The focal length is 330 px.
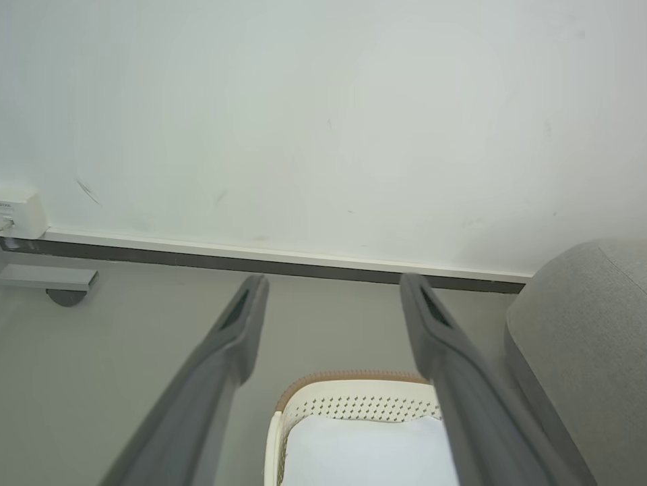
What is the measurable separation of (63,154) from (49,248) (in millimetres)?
236

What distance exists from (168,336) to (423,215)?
60.2 centimetres

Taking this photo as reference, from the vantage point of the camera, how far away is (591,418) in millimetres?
449

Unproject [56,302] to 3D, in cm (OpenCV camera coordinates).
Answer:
(-53.4, 11.8, 64.5)

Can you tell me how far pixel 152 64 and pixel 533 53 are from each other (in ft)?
2.155

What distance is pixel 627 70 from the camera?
0.593 meters

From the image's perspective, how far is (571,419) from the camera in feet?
1.576

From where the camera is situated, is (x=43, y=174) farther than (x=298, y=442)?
Yes

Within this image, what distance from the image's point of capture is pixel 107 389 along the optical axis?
1.748 feet

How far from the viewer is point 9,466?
420mm

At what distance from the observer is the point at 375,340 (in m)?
0.712

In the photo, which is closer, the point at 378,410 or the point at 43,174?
the point at 378,410

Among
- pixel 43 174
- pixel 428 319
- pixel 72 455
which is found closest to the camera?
pixel 428 319

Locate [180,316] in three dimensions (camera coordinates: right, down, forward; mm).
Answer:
(-297, 152, 680)

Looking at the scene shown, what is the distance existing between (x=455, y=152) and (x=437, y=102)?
0.368 ft

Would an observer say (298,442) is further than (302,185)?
No

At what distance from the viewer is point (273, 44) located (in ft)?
1.805

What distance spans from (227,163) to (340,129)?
0.759ft

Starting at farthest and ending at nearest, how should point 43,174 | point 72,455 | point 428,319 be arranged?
point 43,174 > point 72,455 > point 428,319

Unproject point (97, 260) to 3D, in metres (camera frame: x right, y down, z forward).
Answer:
(-0.528, 0.040, 0.763)

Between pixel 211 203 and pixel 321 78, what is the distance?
336mm

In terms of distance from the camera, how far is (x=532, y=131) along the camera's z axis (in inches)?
25.87

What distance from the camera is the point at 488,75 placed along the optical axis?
0.594m
